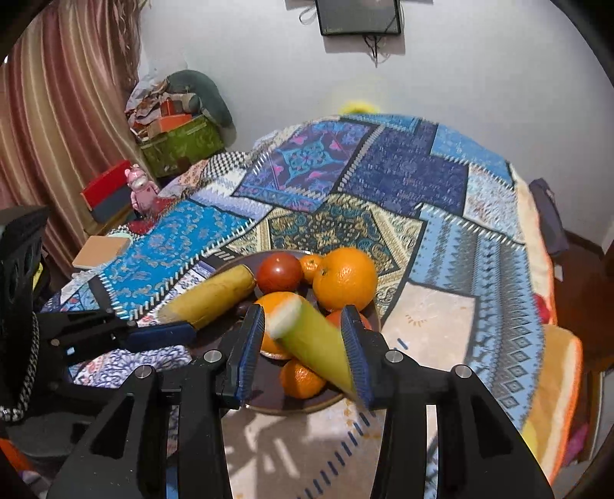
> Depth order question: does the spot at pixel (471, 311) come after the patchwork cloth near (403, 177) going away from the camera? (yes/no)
No.
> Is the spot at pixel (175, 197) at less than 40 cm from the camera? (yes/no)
No.
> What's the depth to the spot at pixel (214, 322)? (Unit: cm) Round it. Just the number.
22
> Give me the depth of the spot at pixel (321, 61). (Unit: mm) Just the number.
941
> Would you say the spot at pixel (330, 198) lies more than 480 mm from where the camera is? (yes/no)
No.
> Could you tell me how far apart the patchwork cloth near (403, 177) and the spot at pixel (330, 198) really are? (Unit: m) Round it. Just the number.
0.13
